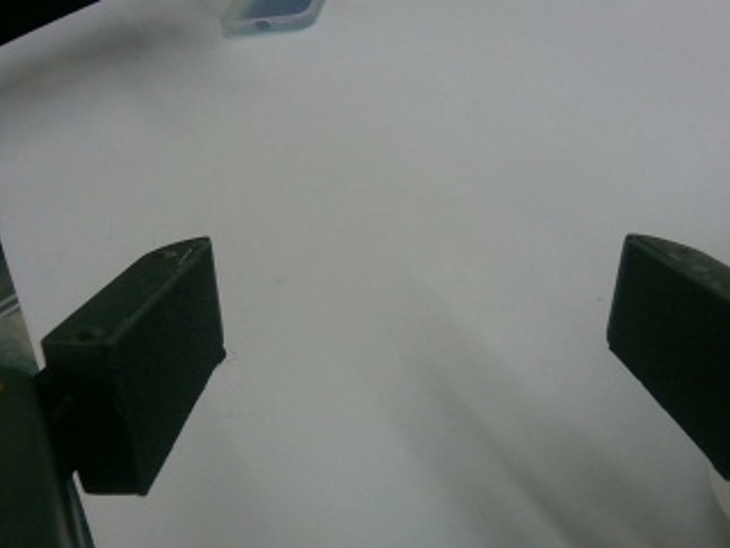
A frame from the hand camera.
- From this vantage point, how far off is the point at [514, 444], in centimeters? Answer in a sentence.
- The distance from the camera to the point at [514, 444] is 15.4 cm.
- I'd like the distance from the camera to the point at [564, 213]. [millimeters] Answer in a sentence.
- The z-distance from the camera to the point at [564, 213] is 206 mm.
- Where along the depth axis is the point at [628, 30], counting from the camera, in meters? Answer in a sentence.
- From where the picture was taken, the point at [628, 30] is about 0.277 m away.
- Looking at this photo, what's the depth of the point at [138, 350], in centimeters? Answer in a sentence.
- The camera is separated from the point at [138, 350] by 7.1 cm.
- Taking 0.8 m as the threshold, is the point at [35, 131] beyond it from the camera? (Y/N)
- N
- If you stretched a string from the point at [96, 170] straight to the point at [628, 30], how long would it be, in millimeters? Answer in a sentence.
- The distance from the point at [96, 170] to the point at [628, 30] is 325 mm.
